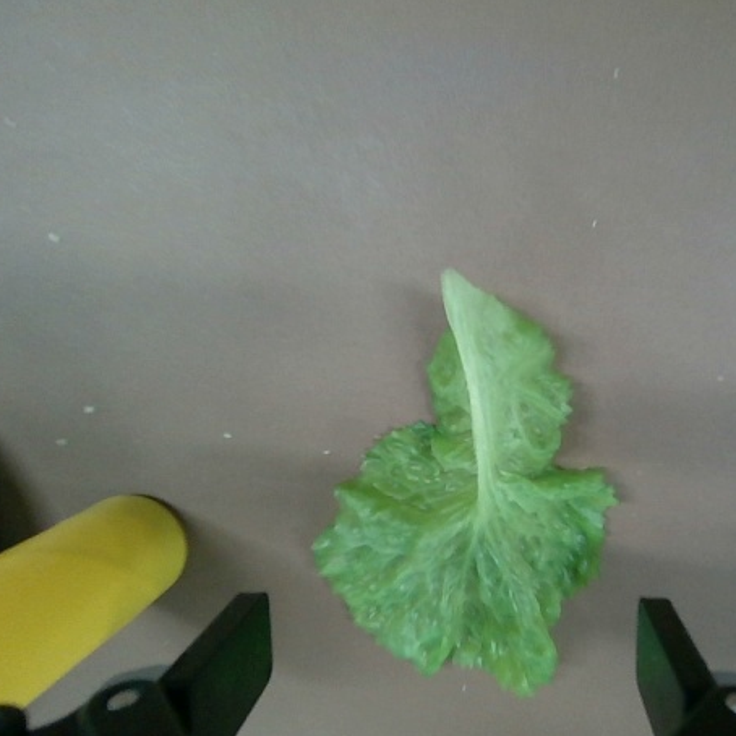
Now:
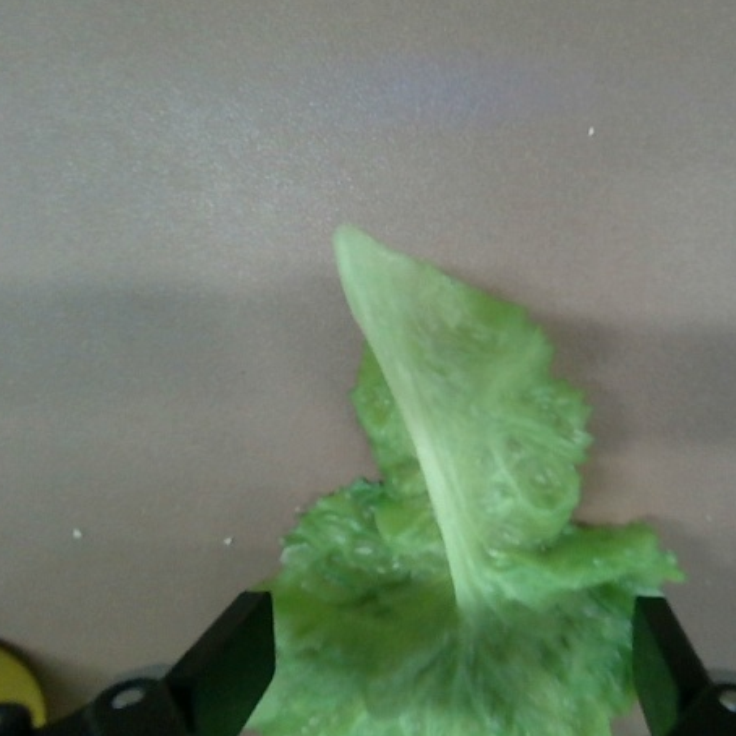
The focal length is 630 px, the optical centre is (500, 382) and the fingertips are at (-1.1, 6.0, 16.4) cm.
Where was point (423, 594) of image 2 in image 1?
[453, 498]
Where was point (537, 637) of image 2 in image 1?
[521, 534]
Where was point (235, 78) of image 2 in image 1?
[378, 160]
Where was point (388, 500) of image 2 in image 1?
[439, 435]
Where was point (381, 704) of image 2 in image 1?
[417, 564]
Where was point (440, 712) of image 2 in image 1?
[454, 574]
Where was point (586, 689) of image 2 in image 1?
[547, 576]
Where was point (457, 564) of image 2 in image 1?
[482, 474]
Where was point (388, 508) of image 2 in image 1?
[439, 439]
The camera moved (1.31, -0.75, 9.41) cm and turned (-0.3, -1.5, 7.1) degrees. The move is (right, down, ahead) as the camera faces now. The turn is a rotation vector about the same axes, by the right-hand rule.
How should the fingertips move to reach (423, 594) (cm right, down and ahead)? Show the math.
Match in image 1: (453, 498)
Lens distortion: small
With the camera's turn undone = (453, 498) rotated by (0.3, 1.5, -7.1) degrees = (484, 498)
Shift in y = 498 - 594 = -96 px
Pixels from centre = 498 - 382 = 116 px
Depth = (focal length * move down - pixels from centre * move ahead) / shift = (630 * (-0.75) - 116 * 9.41) / (-96) = (-472.5 - 1091.56) / (-96) = -1564.06 / (-96) = 16.3 cm
Right of the camera = (x - centre x) * depth / focal length = (423 - 500) * 16.3 / 630 = -2.0 cm
Down from the camera = (y - centre y) * depth / focal length = (594 - 382) * 16.3 / 630 = 5.5 cm
From the fingertips = (right, down, depth) - fingertips = (-2.0, 5.5, 16.3) - (-1.1, 6.0, 16.4) = (-0.9, -0.5, -0.1) cm
Between the fingers? yes
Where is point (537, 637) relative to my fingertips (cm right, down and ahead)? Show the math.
Match in image 1: (521, 534)
Lens distortion: small
With the camera's turn undone = (521, 534) rotated by (0.3, 1.5, -7.1) degrees = (556, 526)
Shift in y = 526 - 637 = -111 px
Pixels from centre = 526 - 382 = 144 px
Depth = (focal length * move down - pixels from centre * move ahead) / shift = (630 * (-0.75) - 144 * 9.41) / (-111) = (-472.5 - 1355.04) / (-111) = -1827.54 / (-111) = 16.5 cm
Right of the camera = (x - centre x) * depth / focal length = (537 - 500) * 16.5 / 630 = 1.0 cm
Down from the camera = (y - centre y) * depth / focal length = (637 - 382) * 16.5 / 630 = 6.7 cm
From the fingertips = (right, down, depth) - fingertips = (1.0, 6.7, 16.5) - (-1.1, 6.0, 16.4) = (2.1, 0.7, 0.1) cm
Between the fingers? maybe
